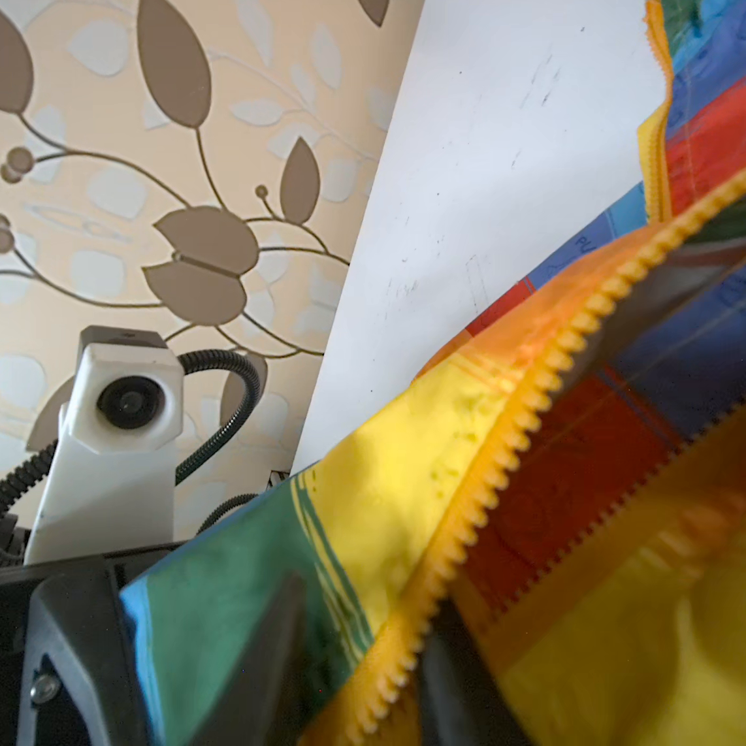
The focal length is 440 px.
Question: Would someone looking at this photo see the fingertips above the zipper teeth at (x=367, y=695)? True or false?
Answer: True

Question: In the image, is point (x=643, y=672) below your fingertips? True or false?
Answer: True

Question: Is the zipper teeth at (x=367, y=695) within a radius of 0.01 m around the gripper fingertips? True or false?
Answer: False

